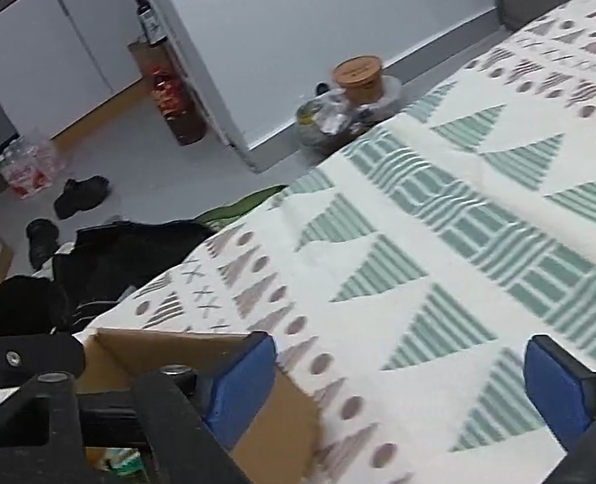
### Estimate the distance between the camera and the spot at pixel [370, 476]. I need it in centimeters. No need to be exact. Say it as you would aloud.
thirty-one centimetres

### What's the difference between how far the spot at pixel [275, 45] is and how far the spot at pixel [540, 33] is from the camera (centimeters)? No need to be exact. Say it as you would aloud.
eighty-six centimetres

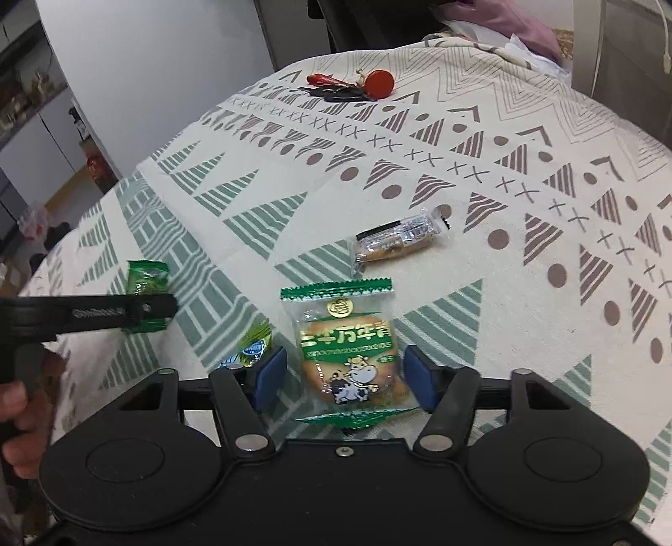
### Estimate the distance between the camera and the dark snack bar near [397, 239]. I need it in centimeters. No need to be exact. Say it as you would aloud.
nineteen centimetres

### What's the difference between how far the spot at pixel [305, 74] is and how far the cartoon cow near [362, 376] is from the camera (centimeters)? No need to be exact. Say it as you would aloud.
thirty-four centimetres

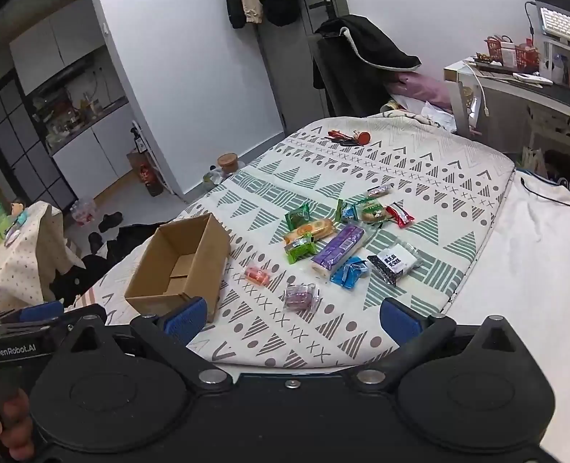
### Estimate the distance between the camera and the open cardboard box near [180, 263]. I need it in centimeters. No need to be exact. Say it as you would aloud.
sixty centimetres

### What's the difference between how far the spot at pixel [137, 60] is and how far the patterned bed near [411, 165] is from the camera (centimeters)? No need to be exact. Say it as you would aloud.
fifty-one centimetres

